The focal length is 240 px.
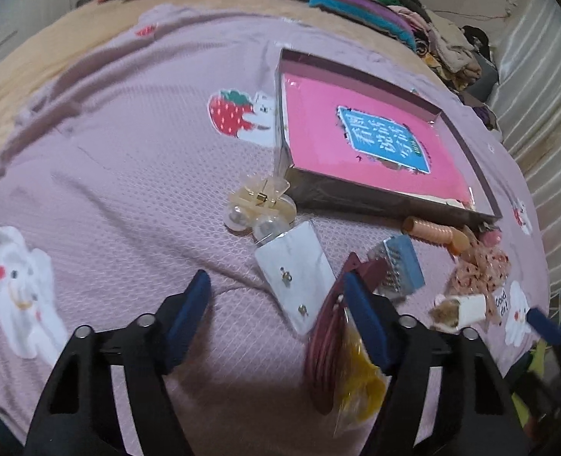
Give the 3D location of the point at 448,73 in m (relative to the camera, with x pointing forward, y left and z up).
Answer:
(1.107, -1.256, 1.110)

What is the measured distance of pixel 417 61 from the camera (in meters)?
0.661

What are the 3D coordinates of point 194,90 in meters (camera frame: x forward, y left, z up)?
(0.202, 0.090, 0.142)

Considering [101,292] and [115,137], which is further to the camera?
[115,137]

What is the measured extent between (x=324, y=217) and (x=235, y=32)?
0.372 meters

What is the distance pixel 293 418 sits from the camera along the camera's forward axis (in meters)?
0.107

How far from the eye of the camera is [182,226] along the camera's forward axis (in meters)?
0.141

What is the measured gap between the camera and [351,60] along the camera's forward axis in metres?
0.359

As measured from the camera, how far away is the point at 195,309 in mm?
94

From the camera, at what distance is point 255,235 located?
145 millimetres

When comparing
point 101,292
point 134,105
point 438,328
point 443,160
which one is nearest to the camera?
point 101,292

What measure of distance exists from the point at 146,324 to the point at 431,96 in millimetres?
645

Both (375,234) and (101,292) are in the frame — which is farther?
(375,234)

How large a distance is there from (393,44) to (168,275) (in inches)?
44.81

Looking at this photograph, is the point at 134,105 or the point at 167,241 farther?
the point at 134,105

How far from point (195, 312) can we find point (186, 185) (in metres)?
0.097

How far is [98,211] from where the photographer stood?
0.125m

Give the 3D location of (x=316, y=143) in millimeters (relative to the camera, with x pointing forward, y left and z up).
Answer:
(213, -35, 80)

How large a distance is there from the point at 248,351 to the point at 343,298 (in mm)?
65

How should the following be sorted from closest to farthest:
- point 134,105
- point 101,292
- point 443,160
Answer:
point 101,292
point 134,105
point 443,160

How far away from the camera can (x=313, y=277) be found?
0.463 ft

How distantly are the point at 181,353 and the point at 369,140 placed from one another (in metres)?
0.257

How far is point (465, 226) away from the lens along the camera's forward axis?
0.196 m
